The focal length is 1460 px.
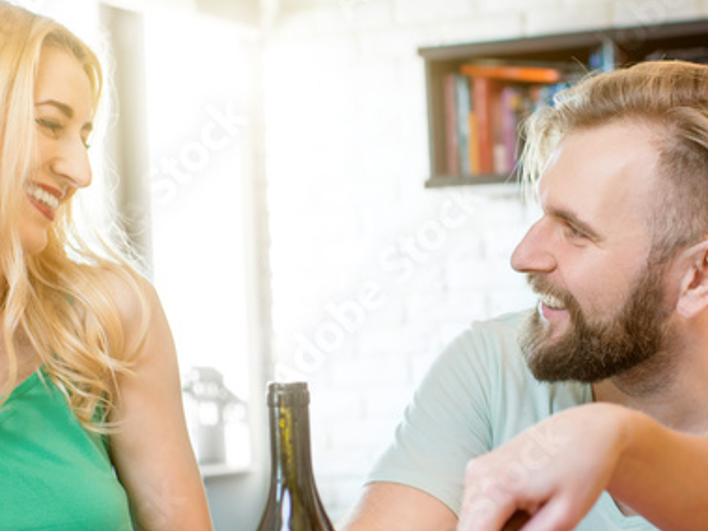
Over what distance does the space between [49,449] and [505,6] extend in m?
2.79

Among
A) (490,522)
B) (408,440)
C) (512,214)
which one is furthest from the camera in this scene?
(512,214)

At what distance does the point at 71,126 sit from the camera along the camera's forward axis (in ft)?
7.05

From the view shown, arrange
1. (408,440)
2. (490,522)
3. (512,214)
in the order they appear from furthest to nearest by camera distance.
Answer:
(512,214) → (408,440) → (490,522)

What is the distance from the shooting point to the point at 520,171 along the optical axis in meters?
4.21

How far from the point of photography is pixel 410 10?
459 centimetres

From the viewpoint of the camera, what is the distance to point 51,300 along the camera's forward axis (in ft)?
6.91

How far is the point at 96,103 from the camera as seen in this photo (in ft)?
7.30

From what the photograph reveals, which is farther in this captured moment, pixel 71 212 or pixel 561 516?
pixel 71 212

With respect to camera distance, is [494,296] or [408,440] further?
[494,296]

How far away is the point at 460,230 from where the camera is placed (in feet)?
14.6

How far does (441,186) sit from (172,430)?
2.37 metres

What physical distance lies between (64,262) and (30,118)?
0.22 metres

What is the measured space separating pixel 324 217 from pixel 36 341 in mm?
2749

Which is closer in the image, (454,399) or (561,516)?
(561,516)

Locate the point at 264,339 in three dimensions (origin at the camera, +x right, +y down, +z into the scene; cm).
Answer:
(-29, 24, 488)

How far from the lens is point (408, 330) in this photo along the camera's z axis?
451 centimetres

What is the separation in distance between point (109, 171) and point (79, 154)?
6.00ft

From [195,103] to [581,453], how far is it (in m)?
3.80

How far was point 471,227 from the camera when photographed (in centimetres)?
443

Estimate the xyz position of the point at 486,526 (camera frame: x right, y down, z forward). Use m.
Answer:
(0.09, 0.18, 1.03)

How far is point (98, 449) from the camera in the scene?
2.03m

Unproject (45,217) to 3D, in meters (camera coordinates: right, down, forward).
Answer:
(-0.42, -0.07, 2.12)
